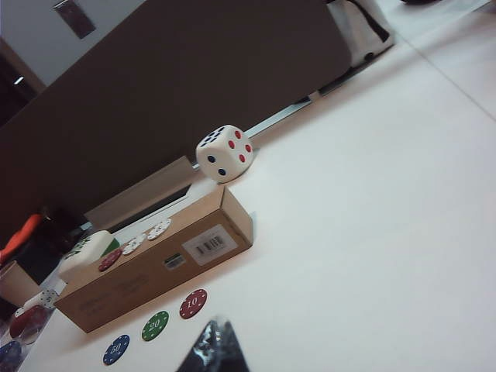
Input: If a tag for the gripper must sit beside it facing the red chip at (191, 305), should it go on the gripper's left or right side?
(A) right
(B) left
Output: B
Input: In normalised coordinates running from -1 at the right edge to +1 at the left edge, is the green chip at (157, 322)'s horizontal coordinate positive or negative?
(A) positive
(B) negative
Output: A
Input: When listing objects in order starting from the image's right edge, does the green chip at (157, 322) come after or before the gripper?
(A) before
(B) after
Output: B
